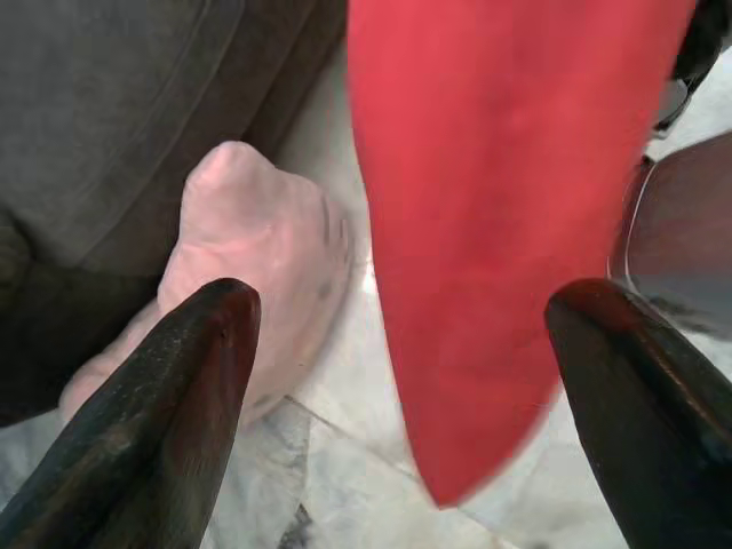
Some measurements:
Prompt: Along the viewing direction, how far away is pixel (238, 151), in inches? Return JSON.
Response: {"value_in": 20.9}

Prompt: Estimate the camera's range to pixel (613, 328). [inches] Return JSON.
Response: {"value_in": 3.1}

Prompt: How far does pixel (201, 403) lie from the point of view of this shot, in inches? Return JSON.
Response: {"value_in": 2.7}

